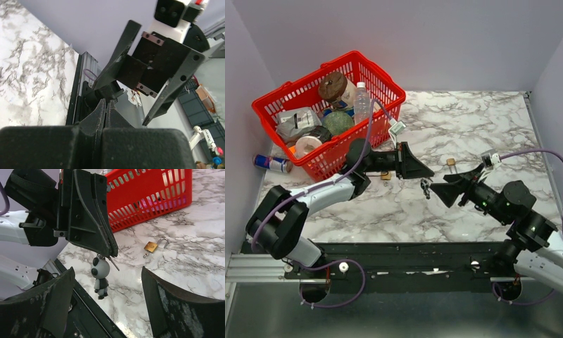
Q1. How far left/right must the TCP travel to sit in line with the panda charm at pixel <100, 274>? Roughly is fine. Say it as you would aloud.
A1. One centimetre to the left.

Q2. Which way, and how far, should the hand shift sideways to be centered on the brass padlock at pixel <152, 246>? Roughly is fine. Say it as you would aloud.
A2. Thirteen centimetres to the right.

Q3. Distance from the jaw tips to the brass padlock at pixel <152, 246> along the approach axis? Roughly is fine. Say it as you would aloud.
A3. Twenty-three centimetres.

